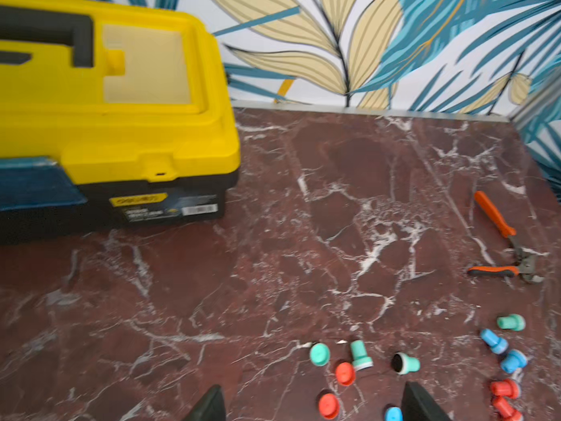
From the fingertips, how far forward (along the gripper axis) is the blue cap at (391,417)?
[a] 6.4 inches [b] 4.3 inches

[a]

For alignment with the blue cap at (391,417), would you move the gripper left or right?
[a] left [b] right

[b]

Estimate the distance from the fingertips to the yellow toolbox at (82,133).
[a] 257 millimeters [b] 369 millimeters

[a]

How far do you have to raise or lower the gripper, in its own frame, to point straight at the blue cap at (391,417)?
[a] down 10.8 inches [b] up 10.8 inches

[a]

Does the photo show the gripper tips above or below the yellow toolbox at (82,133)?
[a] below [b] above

[a]

